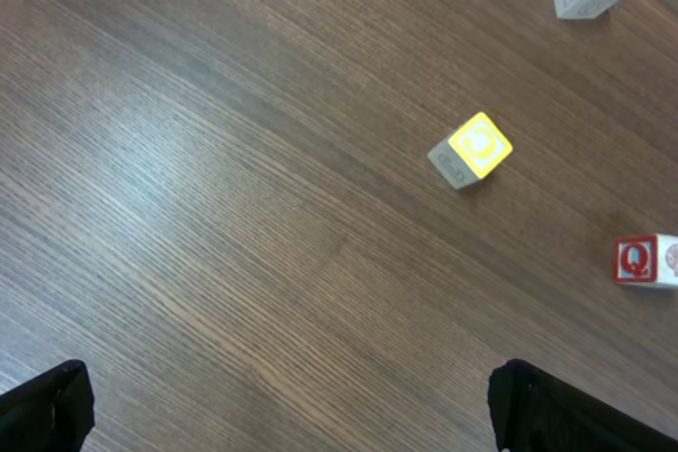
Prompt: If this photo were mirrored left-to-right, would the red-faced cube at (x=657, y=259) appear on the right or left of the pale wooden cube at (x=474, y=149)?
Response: Left.

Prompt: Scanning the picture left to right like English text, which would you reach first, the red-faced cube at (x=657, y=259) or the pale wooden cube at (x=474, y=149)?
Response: The pale wooden cube.

